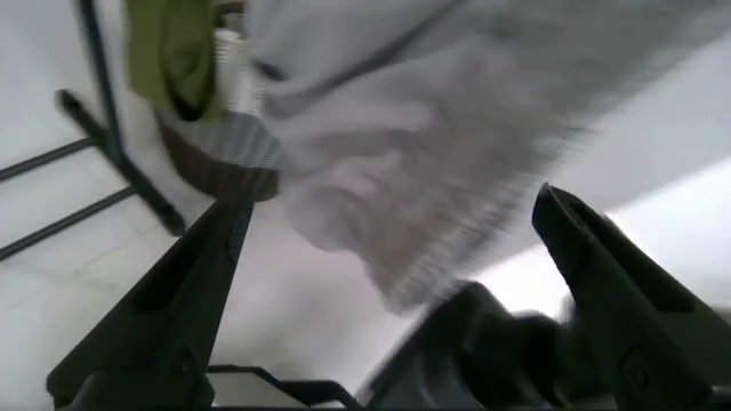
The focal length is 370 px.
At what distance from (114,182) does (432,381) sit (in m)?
0.77

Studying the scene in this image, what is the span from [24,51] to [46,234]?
1.487ft

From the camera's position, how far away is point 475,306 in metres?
0.39

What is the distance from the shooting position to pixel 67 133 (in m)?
0.79

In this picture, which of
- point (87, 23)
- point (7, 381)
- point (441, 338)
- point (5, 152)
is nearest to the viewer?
point (441, 338)

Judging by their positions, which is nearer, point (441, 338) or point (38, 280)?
point (441, 338)

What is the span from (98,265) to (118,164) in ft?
0.69

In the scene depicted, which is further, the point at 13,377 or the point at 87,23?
the point at 13,377

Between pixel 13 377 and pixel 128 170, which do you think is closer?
pixel 13 377

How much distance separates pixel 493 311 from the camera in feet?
1.25

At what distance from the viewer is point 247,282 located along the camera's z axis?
0.83 metres

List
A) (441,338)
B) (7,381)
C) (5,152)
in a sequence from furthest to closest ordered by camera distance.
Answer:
(5,152), (7,381), (441,338)

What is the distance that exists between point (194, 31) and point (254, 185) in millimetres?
401

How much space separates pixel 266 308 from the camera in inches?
32.49

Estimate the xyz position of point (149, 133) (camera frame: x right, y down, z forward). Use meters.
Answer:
(-0.505, -0.175, 0.849)

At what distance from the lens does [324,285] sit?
2.969 feet

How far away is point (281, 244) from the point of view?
894 mm

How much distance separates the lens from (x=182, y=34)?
441 mm

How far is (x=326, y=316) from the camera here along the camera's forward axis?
0.88 meters

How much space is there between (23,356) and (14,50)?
0.67 meters

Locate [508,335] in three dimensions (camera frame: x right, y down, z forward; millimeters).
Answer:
(130, 117, 340)

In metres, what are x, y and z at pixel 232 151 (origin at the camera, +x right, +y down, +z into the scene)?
(-0.254, -0.108, 0.698)

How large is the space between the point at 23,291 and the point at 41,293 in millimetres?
26
